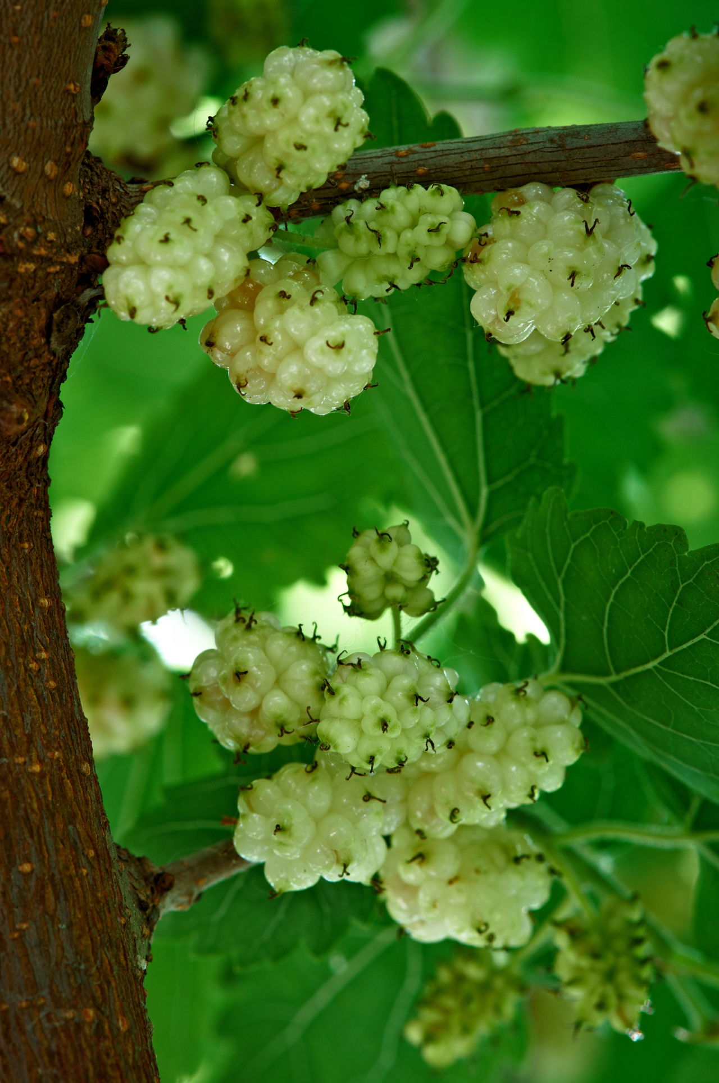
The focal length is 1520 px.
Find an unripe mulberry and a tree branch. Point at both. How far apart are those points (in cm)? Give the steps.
Unripe mulberry: at (554, 261), depth: about 14.6 cm
Tree branch: at (497, 163), depth: about 14.8 cm
Difference in the image plane: about 1.1 cm
Depth difference = 14.8 - 14.6 = 0.2 cm
Distance = sqrt(difference in the image plane^2 + depth difference^2) = sqrt(1.1^2 + 0.2^2) = 1.1 cm
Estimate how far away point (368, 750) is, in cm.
14.9
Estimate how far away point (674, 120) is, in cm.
13.0
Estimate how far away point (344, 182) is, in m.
0.149
